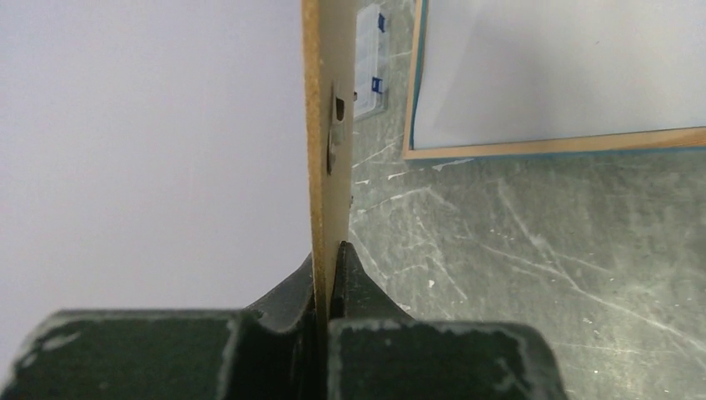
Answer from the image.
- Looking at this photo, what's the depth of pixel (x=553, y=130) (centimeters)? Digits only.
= 40.7
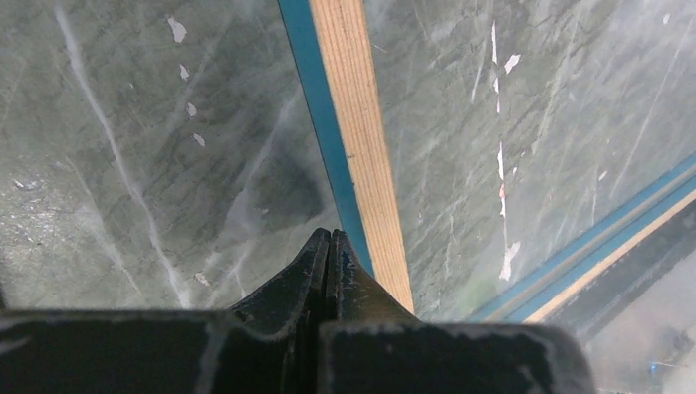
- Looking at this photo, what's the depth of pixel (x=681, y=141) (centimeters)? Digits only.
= 31.3
